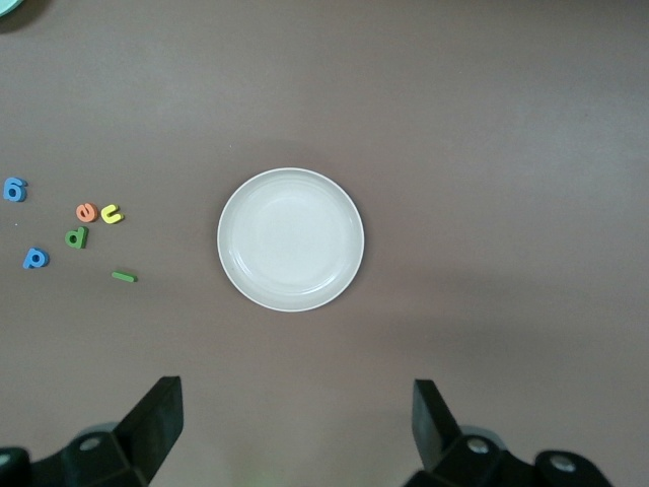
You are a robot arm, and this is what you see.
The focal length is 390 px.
From the surface at (463, 295) to the surface at (362, 45) it is 37.3 centimetres.
In this image, the depth of the surface at (617, 50) is roughly 50.7 centimetres.
The estimated distance from the surface at (185, 84) to the surface at (241, 364) is 40.6 centimetres.
Behind the surface at (362, 45), at a greater camera distance, sits the surface at (354, 365), by 8.5 centimetres.
From where the picture was taken, the surface at (185, 84) is about 51.8 centimetres away.
Relative to the camera, the surface at (78, 116) sits at a depth of 52.6 centimetres.
The Euclidean distance from the surface at (354, 365) to the surface at (617, 50) measures 55.8 centimetres.
The estimated depth of the surface at (463, 295) from the camera is 57.1 centimetres.
